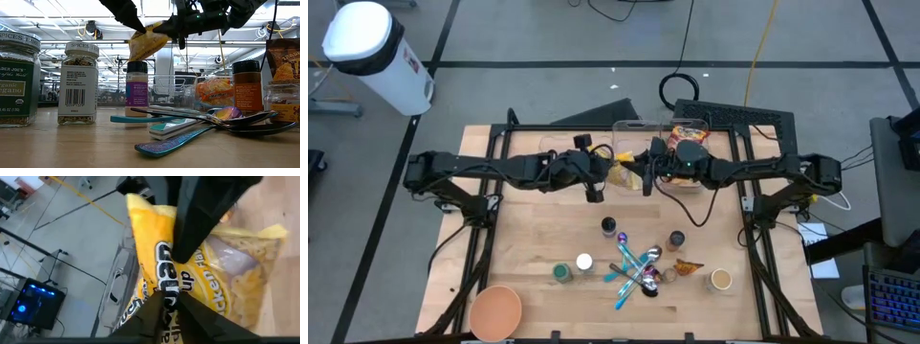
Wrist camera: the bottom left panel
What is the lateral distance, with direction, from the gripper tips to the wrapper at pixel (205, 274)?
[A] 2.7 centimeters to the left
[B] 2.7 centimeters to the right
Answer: B
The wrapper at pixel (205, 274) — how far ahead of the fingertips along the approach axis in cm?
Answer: 1.5 centimeters.
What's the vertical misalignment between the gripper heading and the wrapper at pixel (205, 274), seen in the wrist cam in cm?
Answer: 0.8 centimeters up.
